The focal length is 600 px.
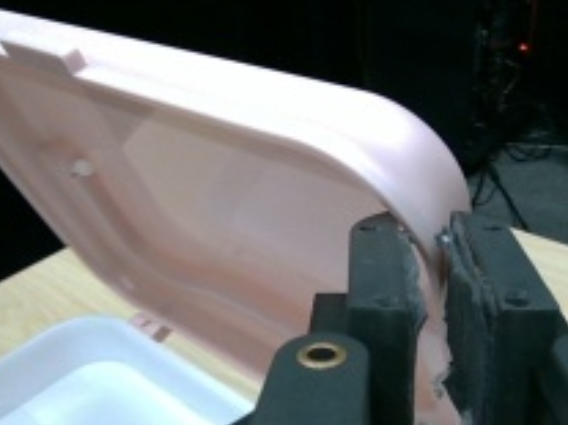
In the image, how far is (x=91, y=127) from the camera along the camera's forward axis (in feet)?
0.726

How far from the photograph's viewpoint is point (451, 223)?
4.32 inches

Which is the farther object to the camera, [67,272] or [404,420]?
[67,272]

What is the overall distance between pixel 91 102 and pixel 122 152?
0.83 inches

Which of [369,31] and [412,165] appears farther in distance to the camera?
[369,31]

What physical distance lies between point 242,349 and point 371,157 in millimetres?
149

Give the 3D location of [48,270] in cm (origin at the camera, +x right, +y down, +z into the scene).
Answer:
(-21.4, 5.4, 58.6)

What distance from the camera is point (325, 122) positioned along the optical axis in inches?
4.60

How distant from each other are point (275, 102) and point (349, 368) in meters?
0.076

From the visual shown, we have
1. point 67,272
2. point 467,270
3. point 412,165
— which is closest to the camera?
point 467,270

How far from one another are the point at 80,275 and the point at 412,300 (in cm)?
53.5

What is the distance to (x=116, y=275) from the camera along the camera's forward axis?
0.891 ft

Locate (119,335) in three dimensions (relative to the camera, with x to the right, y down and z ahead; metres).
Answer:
(-0.078, 0.060, 0.304)

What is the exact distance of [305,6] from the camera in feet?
4.942

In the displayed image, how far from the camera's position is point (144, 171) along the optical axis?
8.80 inches

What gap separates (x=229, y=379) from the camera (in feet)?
1.442

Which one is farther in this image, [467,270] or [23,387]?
[23,387]

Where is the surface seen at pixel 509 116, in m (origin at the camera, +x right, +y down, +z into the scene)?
(0.833, -0.357, 2.117)

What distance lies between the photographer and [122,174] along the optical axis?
0.233m

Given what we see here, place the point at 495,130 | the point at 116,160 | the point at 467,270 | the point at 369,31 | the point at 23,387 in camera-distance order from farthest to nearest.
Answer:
1. the point at 495,130
2. the point at 369,31
3. the point at 23,387
4. the point at 116,160
5. the point at 467,270

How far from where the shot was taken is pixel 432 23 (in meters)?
1.629

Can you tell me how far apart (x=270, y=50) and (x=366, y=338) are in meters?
1.660

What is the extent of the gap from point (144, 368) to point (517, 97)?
7.042 feet
